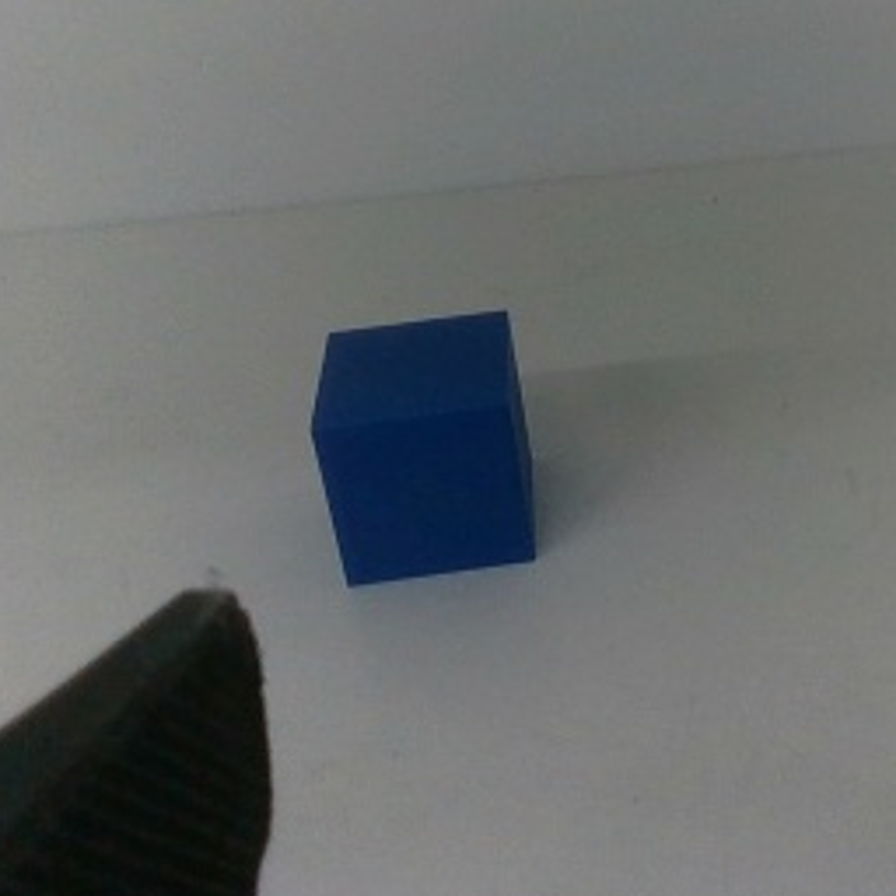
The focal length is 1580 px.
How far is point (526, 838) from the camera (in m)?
0.335
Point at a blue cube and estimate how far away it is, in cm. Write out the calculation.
Location: (425, 449)
Edges: (404, 322), (439, 572)
Apparent size = sqrt((439 - 404)**2 + (572 - 322)**2) = 252 px
True size ~ 6.8 cm
Distance = focal length * true size / apparent size = 1580 * 6.8 / 252 = 42.6 cm
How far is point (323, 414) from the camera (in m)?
0.395
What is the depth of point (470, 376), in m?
0.405
